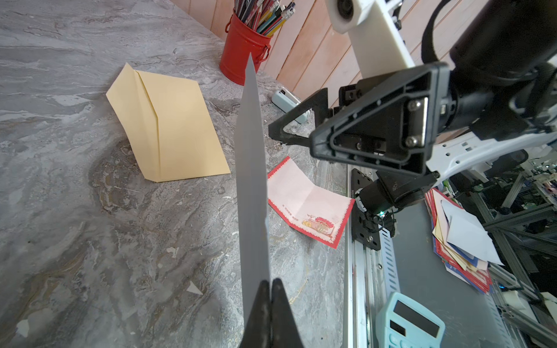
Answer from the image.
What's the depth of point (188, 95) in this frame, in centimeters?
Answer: 37.4 centimeters, roughly.
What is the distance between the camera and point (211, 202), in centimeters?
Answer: 28.8 centimeters, roughly.
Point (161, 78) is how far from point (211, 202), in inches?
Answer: ~9.8 inches
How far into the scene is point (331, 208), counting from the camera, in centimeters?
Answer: Somewhere near 36.9 centimeters.
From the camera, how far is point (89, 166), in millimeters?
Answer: Maybe 239 millimeters.
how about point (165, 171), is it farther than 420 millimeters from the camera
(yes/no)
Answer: No
